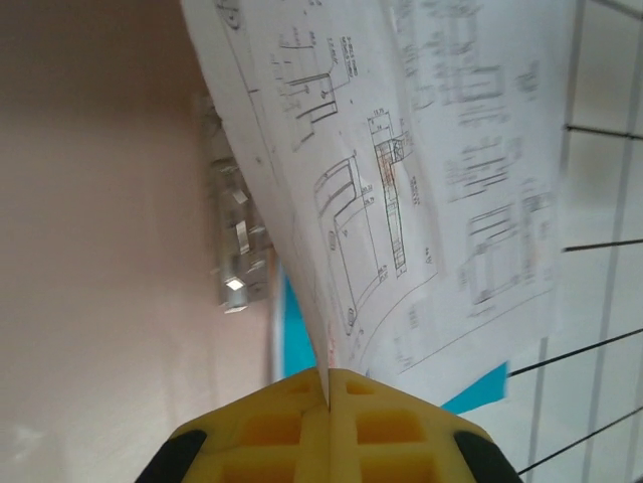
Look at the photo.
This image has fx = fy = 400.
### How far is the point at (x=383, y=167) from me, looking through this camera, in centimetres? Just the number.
22.0

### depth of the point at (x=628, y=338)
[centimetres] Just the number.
41.7

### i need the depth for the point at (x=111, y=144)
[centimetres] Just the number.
16.2

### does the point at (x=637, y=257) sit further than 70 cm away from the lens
no

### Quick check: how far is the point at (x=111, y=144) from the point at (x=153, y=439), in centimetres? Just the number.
13.7

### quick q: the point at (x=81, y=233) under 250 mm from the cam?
yes

